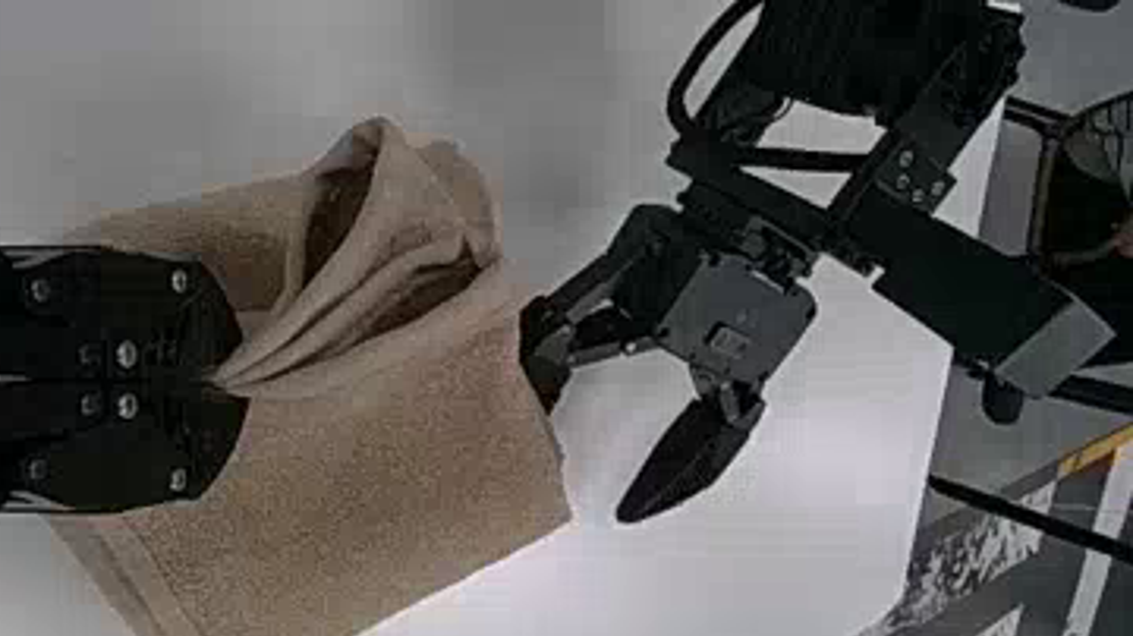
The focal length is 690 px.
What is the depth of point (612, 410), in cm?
41.2
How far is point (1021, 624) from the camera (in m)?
3.616
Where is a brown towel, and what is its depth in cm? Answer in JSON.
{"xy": [218, 584], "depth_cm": 25.6}
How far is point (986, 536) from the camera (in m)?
3.044
